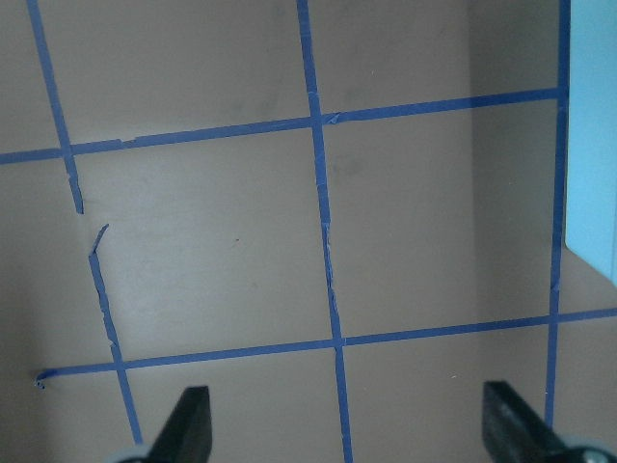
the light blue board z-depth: 40.8 cm
